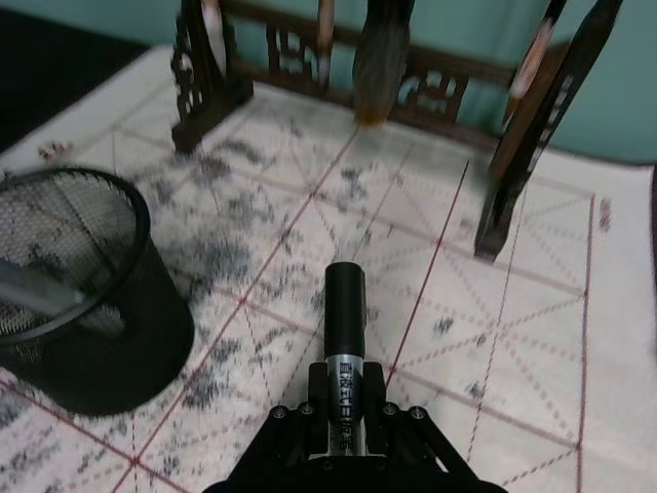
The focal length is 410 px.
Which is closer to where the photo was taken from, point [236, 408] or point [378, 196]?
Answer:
point [236, 408]
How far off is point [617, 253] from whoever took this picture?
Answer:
approximately 26 centimeters
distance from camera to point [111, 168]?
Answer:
approximately 30 centimeters
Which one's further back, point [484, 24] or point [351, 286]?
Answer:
point [484, 24]
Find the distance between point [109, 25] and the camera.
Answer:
approximately 41 centimeters
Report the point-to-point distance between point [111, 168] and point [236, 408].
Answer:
approximately 20 centimeters
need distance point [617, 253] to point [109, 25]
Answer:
approximately 50 centimeters
